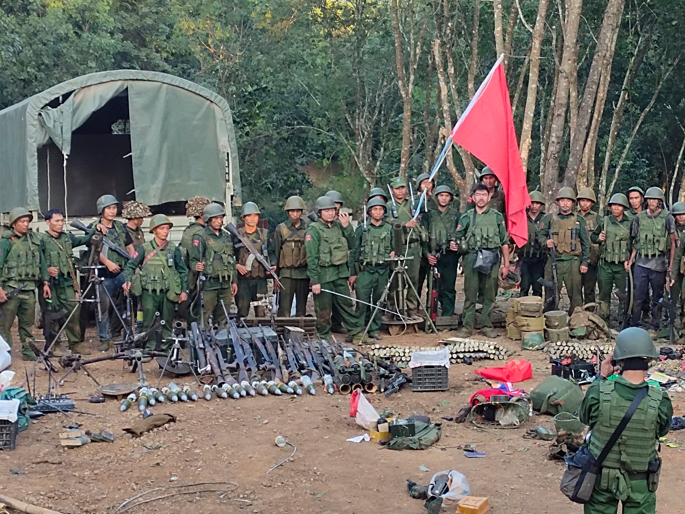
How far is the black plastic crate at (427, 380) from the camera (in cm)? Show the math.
Edge pixels: (410, 378), (448, 378)
Physical size ≈ 39.7 cm
Size in pixels = 448 − 410 = 38 px
Focal length ≈ 960 px
Distance from the camera = focal length × physical size / size in pixels = 960 × 39.7 / 38 = 1002.9 cm
